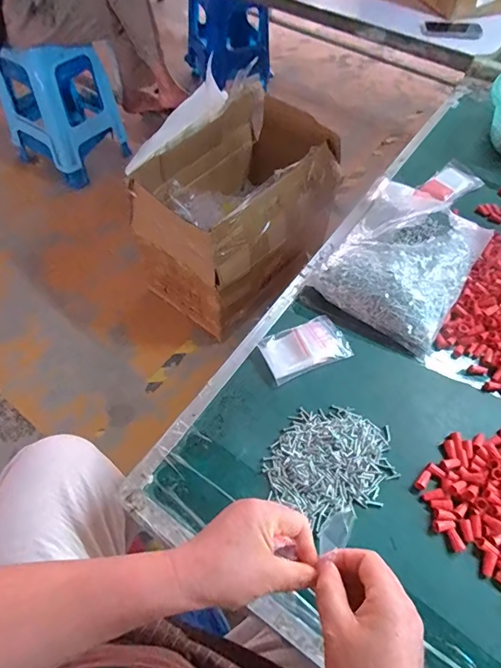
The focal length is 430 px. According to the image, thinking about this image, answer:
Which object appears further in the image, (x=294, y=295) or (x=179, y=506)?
(x=294, y=295)

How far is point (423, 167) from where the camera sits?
0.863 metres

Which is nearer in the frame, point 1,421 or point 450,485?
point 450,485

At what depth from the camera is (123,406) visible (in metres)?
1.371

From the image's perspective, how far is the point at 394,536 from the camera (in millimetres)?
474

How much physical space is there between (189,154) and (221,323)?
0.570 meters

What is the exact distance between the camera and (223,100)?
4.592ft

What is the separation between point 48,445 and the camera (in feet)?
1.922

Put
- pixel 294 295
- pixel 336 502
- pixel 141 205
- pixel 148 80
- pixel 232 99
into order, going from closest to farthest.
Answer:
pixel 336 502
pixel 294 295
pixel 141 205
pixel 232 99
pixel 148 80

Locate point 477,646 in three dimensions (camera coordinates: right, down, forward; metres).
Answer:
(0.222, 0.306, 0.421)

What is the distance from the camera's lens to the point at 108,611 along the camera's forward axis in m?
0.304

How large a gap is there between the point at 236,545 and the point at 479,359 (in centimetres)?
44.3

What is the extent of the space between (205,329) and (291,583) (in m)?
1.156

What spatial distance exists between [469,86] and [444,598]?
109.7 centimetres

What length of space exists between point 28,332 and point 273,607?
135.5cm

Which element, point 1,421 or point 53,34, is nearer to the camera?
point 1,421

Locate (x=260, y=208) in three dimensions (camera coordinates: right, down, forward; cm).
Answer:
(2.9, -35.8, 122.4)

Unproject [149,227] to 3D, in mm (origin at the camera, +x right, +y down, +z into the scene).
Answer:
(-312, -328, 1325)

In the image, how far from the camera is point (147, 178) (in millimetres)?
1300

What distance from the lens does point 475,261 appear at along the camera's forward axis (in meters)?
0.670

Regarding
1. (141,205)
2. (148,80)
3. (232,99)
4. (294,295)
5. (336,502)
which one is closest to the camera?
(336,502)

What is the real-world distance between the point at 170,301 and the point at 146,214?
0.326 metres

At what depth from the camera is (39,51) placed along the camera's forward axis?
5.029 feet
